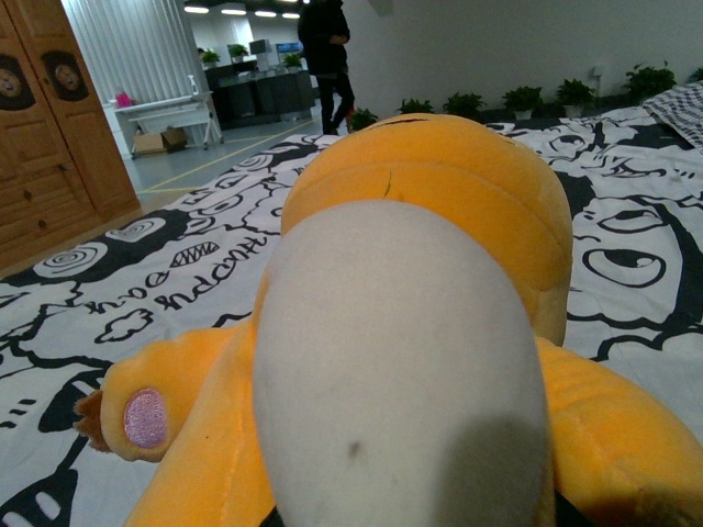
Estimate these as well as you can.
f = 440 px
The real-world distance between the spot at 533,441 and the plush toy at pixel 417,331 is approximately 3cm.
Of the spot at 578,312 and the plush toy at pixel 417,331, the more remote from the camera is the spot at 578,312.
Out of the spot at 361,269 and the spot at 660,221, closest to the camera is the spot at 361,269.
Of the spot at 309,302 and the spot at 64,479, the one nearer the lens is the spot at 309,302.
